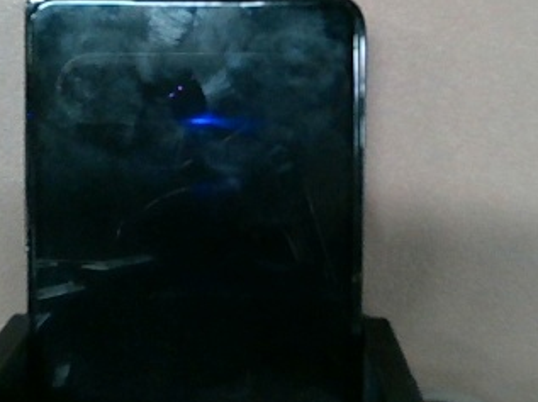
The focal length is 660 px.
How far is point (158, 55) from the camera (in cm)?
13.3
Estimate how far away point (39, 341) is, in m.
0.14
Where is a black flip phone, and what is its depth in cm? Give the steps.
Pixel: (197, 119)
Edges: (29, 251), (360, 251)
Span in the image = 360 - 29 = 331 px
Actual span ≈ 6.9 cm
Depth = focal length · actual span / span in the image = 660 · 6.9 / 331 = 13.8 cm
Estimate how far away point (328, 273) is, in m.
0.14
